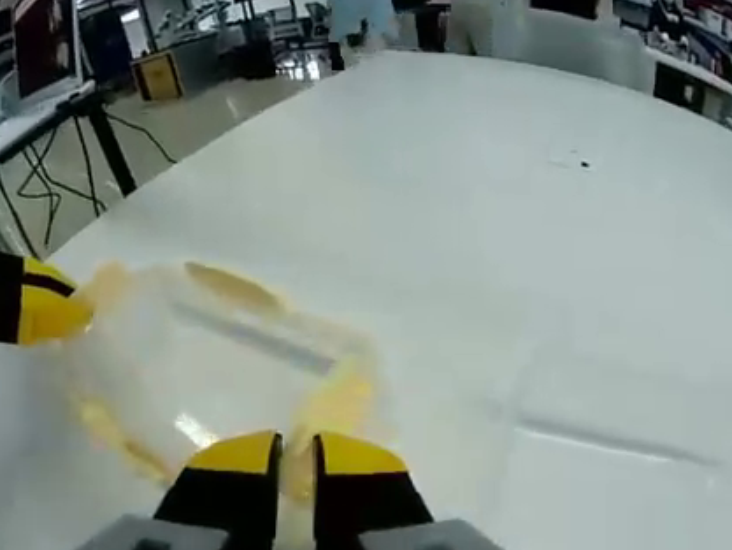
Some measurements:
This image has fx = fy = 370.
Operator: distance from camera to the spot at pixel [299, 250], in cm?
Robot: Depth: 28.3 centimeters.
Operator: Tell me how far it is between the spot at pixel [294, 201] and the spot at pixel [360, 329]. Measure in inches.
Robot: Straight line: 6.6 inches.
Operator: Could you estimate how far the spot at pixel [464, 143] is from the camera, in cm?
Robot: It's 41.5 centimeters away.
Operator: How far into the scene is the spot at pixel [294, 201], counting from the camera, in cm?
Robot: That's 33.8 centimeters.
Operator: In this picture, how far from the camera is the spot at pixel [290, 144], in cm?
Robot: The depth is 44.7 centimeters.
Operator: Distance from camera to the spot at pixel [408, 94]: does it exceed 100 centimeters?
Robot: No.
